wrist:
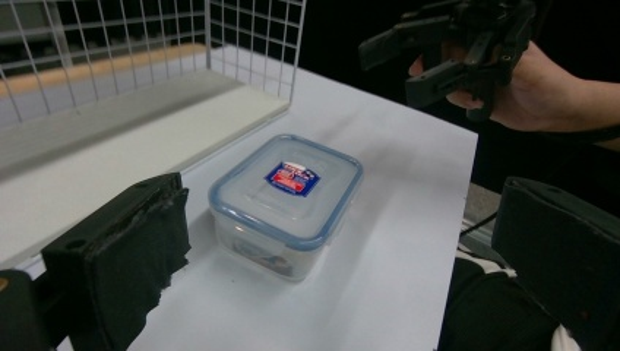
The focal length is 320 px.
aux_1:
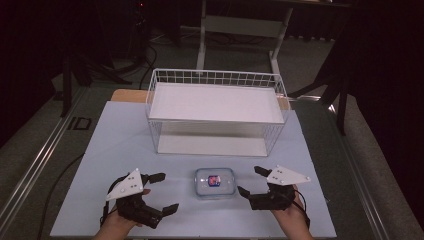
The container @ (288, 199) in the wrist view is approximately 94 millimeters in width.
